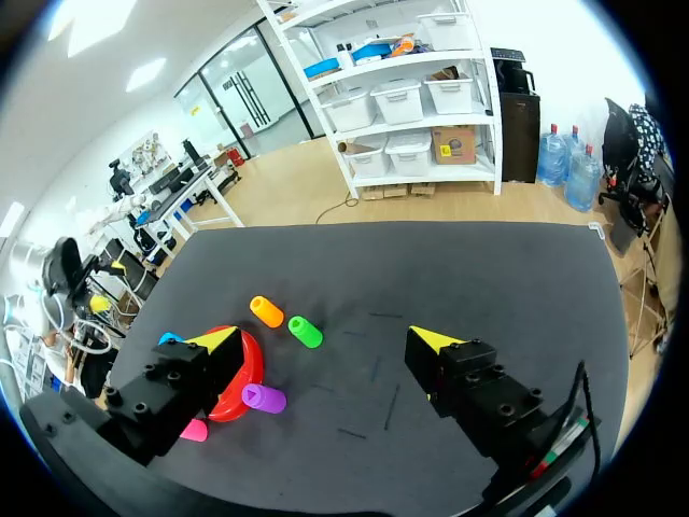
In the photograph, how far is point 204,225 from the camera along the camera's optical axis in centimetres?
293.9

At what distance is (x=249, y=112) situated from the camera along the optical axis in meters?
3.312

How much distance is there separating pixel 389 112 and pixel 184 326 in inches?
53.33

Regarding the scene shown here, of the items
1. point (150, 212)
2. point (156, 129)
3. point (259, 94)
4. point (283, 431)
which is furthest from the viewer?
point (156, 129)

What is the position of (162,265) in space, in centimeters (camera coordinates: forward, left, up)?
(271.6, 253.8, -20.7)

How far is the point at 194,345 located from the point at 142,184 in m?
5.374

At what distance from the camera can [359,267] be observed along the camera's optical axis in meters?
0.363

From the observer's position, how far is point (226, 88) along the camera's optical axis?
2965 millimetres

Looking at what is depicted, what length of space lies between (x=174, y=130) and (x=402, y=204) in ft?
16.811

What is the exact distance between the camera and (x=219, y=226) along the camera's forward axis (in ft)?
8.654

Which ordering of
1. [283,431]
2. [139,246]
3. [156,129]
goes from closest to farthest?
[283,431] < [139,246] < [156,129]

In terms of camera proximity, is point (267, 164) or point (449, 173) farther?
point (267, 164)

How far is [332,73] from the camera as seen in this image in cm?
102.4

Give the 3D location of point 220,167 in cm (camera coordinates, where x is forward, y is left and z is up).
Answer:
(362.2, 204.7, 154.6)

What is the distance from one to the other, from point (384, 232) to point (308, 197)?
177.6 centimetres

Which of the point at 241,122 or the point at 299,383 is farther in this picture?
the point at 241,122

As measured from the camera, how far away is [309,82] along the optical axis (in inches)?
42.55

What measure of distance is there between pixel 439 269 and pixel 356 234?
0.170 metres

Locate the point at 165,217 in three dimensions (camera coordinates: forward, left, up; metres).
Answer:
(1.361, 1.247, 0.260)

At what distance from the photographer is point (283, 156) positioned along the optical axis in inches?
129.22

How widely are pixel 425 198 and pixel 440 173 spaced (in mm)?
209

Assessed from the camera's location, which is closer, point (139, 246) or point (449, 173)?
point (449, 173)

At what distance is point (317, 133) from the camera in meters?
3.295
